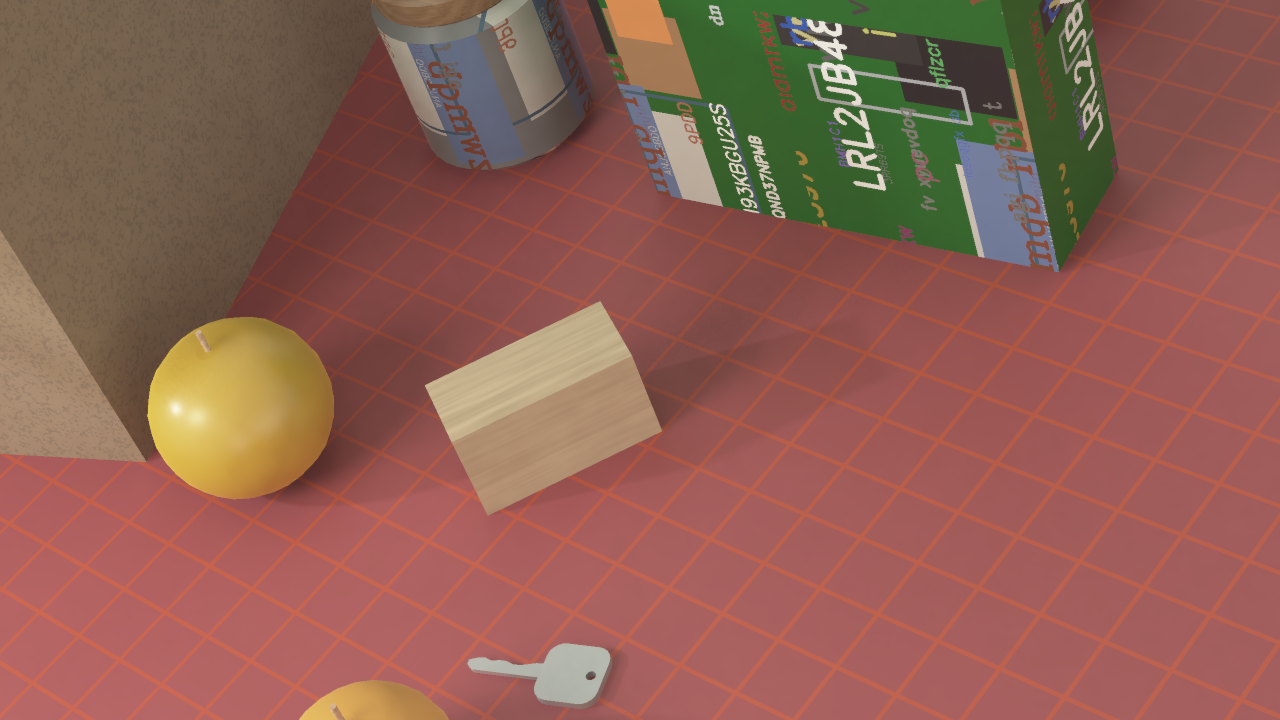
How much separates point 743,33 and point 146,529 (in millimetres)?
320

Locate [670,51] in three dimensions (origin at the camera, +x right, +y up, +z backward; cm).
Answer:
(1.2, 12.5, -98.3)

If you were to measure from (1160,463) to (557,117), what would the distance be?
340mm

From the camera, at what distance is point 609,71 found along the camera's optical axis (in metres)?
1.132

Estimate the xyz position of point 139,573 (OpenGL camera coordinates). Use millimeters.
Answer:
(-204, -87, -987)

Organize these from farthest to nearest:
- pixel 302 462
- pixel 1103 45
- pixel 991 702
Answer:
pixel 1103 45 > pixel 302 462 > pixel 991 702

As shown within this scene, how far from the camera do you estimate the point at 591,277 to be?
1.036m

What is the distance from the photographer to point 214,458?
0.956 m

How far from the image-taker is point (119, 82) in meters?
1.006

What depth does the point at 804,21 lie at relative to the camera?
92.8 centimetres

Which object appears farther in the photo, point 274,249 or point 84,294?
point 274,249

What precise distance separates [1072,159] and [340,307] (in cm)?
32.9

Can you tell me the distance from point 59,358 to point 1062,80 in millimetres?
419

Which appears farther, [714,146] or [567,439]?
[714,146]

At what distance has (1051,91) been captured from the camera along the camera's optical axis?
91.9 centimetres

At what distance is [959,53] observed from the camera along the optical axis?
89.7cm

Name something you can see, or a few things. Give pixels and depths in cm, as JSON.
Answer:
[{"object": "key", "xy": [559, 674], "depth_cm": 88.6}]

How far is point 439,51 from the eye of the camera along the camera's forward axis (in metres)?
1.049
